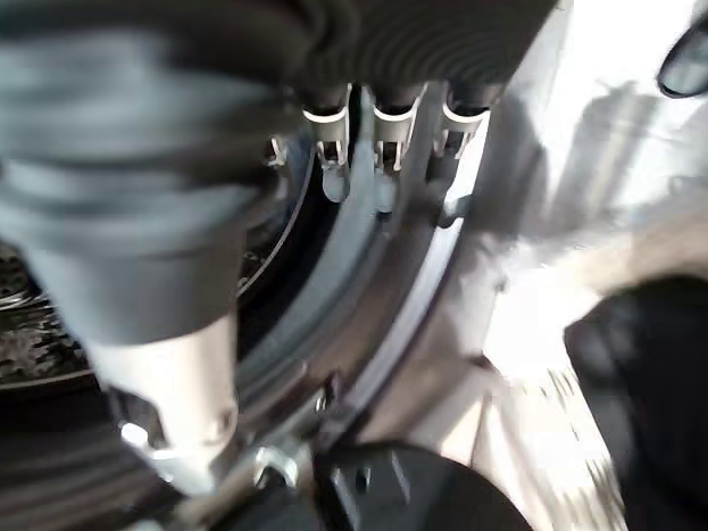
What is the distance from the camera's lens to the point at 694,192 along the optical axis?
0.208 m

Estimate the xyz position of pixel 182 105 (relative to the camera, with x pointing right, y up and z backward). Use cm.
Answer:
(-2.1, 2.0, -4.4)

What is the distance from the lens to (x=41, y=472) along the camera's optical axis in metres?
0.127

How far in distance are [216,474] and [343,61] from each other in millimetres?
101

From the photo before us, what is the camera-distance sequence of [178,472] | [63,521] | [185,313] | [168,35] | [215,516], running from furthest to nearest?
1. [215,516]
2. [63,521]
3. [178,472]
4. [185,313]
5. [168,35]

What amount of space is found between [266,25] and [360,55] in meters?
0.024

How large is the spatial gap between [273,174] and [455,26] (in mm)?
40

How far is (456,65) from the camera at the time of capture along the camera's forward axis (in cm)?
7.5

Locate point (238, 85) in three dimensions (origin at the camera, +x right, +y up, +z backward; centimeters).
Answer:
(-1.5, 2.3, -4.8)

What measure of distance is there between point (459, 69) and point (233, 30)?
50 mm

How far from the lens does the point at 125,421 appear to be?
73 mm

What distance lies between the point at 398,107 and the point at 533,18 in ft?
0.208

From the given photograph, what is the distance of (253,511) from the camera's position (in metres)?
0.167

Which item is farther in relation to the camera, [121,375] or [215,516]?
[215,516]

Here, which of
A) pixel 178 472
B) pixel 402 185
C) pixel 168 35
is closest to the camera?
pixel 168 35

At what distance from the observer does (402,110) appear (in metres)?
0.131

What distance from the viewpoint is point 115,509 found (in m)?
0.139

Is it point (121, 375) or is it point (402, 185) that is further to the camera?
point (402, 185)

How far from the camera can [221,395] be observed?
79 millimetres

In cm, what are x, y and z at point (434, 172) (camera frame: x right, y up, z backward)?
(3.5, 4.0, -16.0)

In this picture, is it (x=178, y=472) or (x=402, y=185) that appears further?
(x=402, y=185)

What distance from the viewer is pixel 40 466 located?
128 mm
